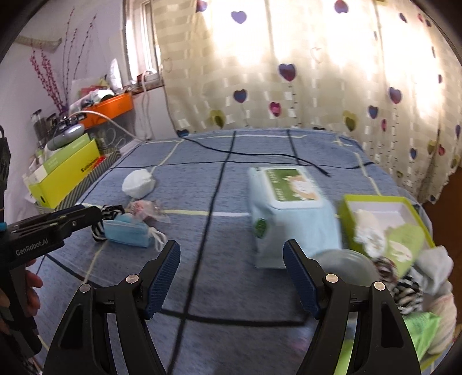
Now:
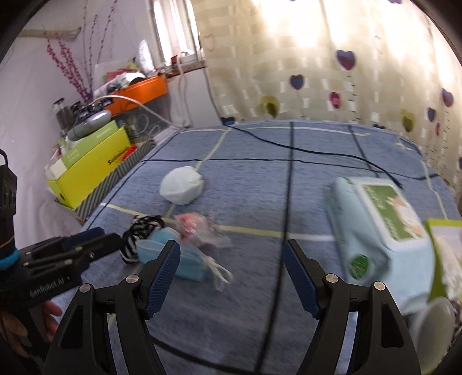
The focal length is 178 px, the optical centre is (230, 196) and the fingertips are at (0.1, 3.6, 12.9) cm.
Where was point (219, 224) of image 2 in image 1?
[163, 209]
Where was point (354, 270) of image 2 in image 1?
[257, 231]
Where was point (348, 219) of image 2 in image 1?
[252, 195]
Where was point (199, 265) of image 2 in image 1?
[145, 234]
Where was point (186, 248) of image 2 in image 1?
[136, 221]
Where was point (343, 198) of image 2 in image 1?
[250, 181]
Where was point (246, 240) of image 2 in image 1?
[181, 218]
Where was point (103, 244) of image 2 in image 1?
[84, 214]
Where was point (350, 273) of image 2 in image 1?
[255, 234]
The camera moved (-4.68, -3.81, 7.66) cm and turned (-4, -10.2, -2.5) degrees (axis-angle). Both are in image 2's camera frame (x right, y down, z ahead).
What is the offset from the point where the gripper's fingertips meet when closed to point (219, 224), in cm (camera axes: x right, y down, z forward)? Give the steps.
Match in image 1: (163, 209)
Lens distortion: small
Corrected for the turn = (163, 209) rotated by (4, 10.2, 2.5) degrees = (197, 194)
Shift in y = 194 - 224 = -30 px
Pixels from centre = 194 - 196 = -2 px
Depth = (focal length * move down - pixels from centre * move ahead) / shift = (178 * (-3.81) - (-2) * 7.66) / (-30) = (-678.18 - (-15.32)) / (-30) = -662.86 / (-30) = 22.1 cm
Right of the camera = (x - centre x) * depth / focal length = (219 - 230) * 22.1 / 178 = -1.4 cm
Down from the camera = (y - centre y) * depth / focal length = (224 - 196) * 22.1 / 178 = 3.5 cm
From the fingertips = (right, down, depth) - fingertips = (-1.4, 3.5, 22.1) - (0.1, 3.6, 12.9) = (-1.5, -0.1, 9.2) cm
Between the fingers? no
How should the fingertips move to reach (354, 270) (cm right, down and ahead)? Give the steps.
Match in image 1: (257, 231)
Lens distortion: too large to triangulate
Estimated depth: about 12.3 cm
Right of the camera: about 11.3 cm
Down from the camera: about 6.8 cm
From the fingertips = (right, down, depth) - fingertips = (11.3, 6.8, 12.3) - (0.1, 3.6, 12.9) = (11.2, 3.2, -0.6) cm
Between the fingers? no
